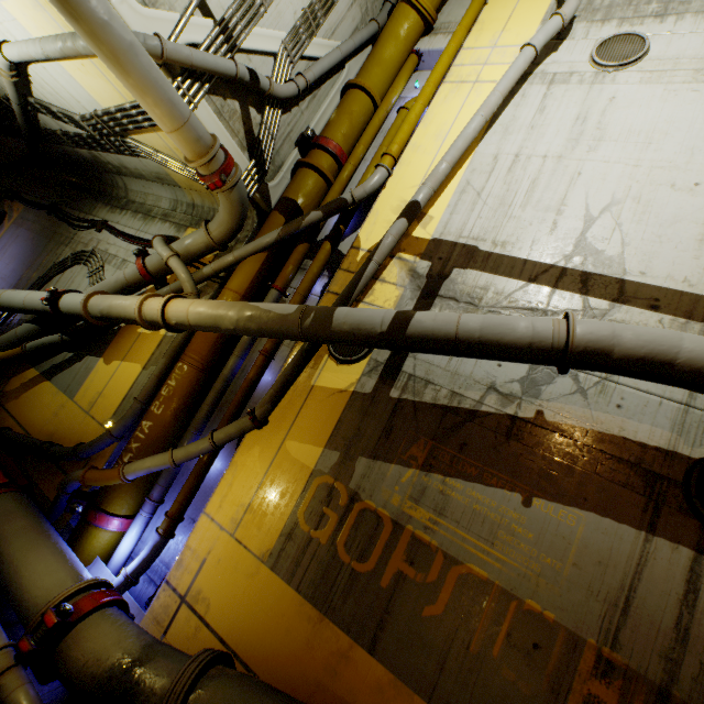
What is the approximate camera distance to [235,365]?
20.8 feet

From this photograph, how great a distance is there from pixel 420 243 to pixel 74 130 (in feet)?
27.8

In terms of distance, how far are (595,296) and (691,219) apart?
1558 millimetres

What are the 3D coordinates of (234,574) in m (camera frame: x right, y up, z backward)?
(-1.63, -3.09, -4.88)

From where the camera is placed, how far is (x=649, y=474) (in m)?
3.78

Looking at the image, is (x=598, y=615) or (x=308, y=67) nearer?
(x=598, y=615)

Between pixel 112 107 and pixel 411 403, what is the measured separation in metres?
7.06

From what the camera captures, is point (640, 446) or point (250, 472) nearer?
point (640, 446)

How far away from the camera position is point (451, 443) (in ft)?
14.9

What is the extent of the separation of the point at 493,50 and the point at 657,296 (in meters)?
5.92

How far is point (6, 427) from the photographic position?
24.2ft

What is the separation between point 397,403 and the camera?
16.4 feet

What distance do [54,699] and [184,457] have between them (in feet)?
9.15

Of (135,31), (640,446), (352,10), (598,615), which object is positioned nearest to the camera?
(598,615)

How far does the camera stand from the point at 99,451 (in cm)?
639

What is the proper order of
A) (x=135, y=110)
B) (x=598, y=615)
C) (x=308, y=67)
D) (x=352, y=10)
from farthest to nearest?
(x=352, y=10) > (x=308, y=67) > (x=135, y=110) > (x=598, y=615)

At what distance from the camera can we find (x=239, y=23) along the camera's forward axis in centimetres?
555

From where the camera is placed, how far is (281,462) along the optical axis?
5262mm

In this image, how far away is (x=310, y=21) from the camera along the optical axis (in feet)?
21.6

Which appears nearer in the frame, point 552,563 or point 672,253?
point 552,563

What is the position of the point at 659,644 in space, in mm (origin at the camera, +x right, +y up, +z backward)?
(2886, -2742, -3305)

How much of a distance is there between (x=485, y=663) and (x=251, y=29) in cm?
924

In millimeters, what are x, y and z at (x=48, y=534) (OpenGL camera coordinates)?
(-4385, -2634, -5094)
